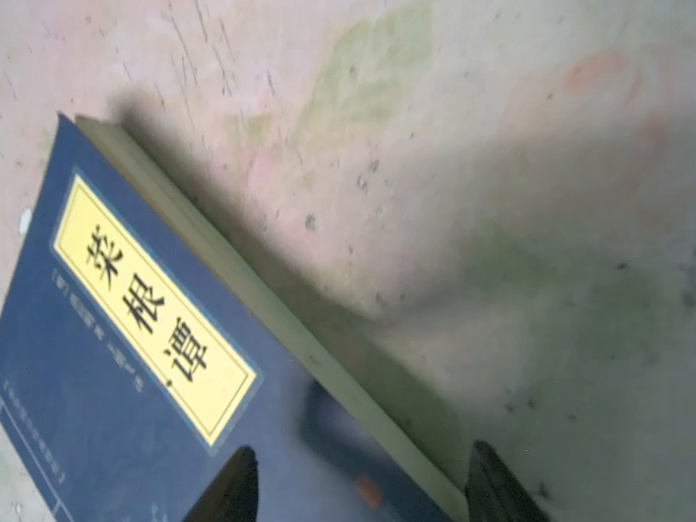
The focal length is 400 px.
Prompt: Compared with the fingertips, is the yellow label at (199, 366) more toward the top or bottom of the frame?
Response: top

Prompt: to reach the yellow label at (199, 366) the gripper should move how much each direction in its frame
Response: left: 4 cm, up: 1 cm, forward: 2 cm

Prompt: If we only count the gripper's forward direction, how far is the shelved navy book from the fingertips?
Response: 3 cm

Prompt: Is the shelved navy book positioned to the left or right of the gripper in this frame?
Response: left

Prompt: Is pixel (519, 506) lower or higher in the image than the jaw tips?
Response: lower

